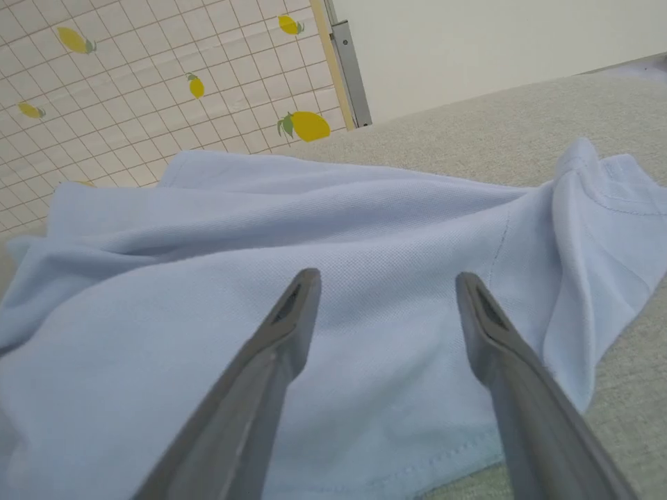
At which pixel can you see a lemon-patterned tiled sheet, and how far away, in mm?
(103,84), 762 mm

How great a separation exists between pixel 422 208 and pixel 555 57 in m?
1.06

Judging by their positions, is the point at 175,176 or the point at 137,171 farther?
the point at 137,171

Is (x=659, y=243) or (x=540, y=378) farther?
(x=659, y=243)

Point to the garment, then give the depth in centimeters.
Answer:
(348,230), 18.5 centimeters

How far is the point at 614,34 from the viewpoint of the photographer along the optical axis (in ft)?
2.77

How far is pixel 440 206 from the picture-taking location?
6.91 inches

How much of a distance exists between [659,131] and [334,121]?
27.22 inches

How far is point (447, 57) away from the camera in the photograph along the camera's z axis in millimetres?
888

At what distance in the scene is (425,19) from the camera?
2.725 ft

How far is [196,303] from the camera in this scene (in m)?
0.17

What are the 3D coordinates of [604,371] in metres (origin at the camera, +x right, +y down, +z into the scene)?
(0.096, 0.044, 0.109)

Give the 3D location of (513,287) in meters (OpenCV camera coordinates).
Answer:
(0.081, 0.017, 0.145)

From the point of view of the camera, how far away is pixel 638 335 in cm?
11.4

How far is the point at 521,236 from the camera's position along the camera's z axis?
0.15 m

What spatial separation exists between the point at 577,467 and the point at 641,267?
0.427 feet

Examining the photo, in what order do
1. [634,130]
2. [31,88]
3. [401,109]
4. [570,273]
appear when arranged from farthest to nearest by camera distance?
[401,109]
[31,88]
[634,130]
[570,273]

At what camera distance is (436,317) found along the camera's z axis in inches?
5.65

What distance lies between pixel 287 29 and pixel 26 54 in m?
0.53
